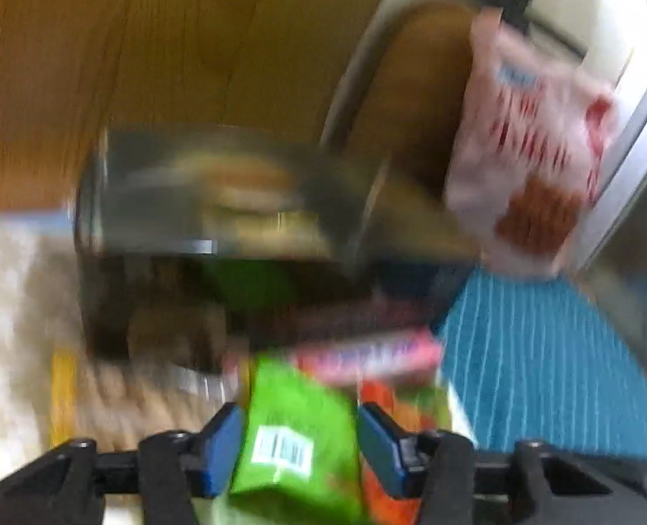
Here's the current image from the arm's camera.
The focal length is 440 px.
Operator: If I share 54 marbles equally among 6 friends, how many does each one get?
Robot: Each friend gets 9 marbles.
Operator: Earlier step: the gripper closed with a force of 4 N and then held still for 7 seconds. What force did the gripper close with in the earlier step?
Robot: It closed with a force of 4 N.
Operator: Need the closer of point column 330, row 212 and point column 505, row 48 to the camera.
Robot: Point column 330, row 212
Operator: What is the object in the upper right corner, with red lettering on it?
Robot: A pink snack bag
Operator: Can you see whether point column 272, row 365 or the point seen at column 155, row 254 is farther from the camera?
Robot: Point column 272, row 365
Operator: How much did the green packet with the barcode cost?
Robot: Can't tell from the photo
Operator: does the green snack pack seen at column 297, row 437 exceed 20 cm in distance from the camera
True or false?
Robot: False
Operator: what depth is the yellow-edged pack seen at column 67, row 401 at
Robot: 14.6 cm
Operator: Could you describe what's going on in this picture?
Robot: A blurry view past black and blue gripper fingers shows a dark, shiny container with colourful packets in front of it, a pink bag to the right, and a ribbed blue surface.
